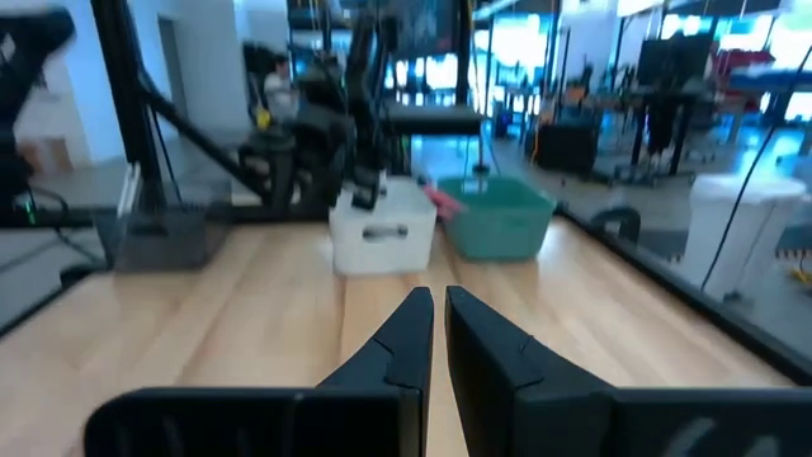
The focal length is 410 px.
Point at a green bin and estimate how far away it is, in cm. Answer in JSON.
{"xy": [497, 229], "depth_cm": 54.8}
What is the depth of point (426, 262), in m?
0.55
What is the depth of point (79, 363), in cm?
36.9
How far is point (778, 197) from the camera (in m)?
1.86
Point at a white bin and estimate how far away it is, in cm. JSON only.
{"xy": [382, 239], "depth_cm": 51.2}
